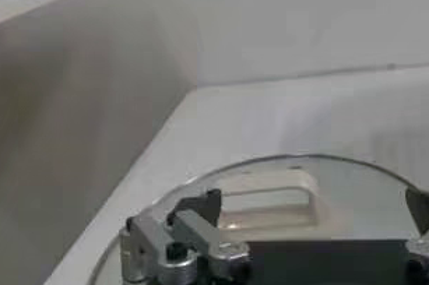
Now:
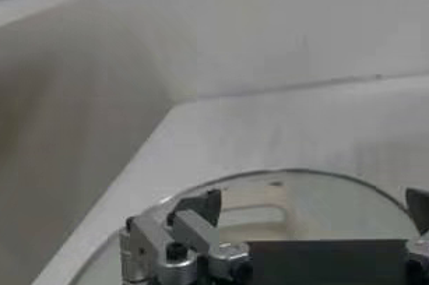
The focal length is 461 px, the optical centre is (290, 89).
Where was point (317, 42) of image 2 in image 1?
[333, 31]
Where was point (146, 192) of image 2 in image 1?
[167, 174]
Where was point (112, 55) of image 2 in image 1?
[130, 40]
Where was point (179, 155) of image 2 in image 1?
[198, 140]
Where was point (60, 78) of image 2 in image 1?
[79, 63]
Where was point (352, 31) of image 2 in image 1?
[367, 20]
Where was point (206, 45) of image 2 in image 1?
[222, 32]
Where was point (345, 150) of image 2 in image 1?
[361, 137]
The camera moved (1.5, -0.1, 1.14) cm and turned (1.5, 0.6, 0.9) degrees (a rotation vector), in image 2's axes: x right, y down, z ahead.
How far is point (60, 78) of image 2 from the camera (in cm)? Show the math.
Same point in image 1: (79, 63)
Lens distortion: small
With the camera's turn undone = (79, 63) rotated by (-1.5, -0.6, -0.9) degrees = (73, 78)
Shift in x = 73 - 60 = 13 px
Pixels from centre = 73 - 290 = -217 px
Depth = (focal length × move right - pixels from centre × move ahead) / shift = (461 × 1.5 - (-217) × 1.14) / 13 = (691.5 - (-247.38)) / 13 = 938.88 / 13 = 72.2 cm
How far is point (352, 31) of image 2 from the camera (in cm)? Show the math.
Same point in image 1: (367, 20)
Lens distortion: small
With the camera's turn undone = (367, 20) rotated by (-1.5, -0.6, -0.9) degrees = (361, 31)
Shift in x = 361 - 352 = 9 px, too small to triangulate
Depth ≈ 67.6 cm
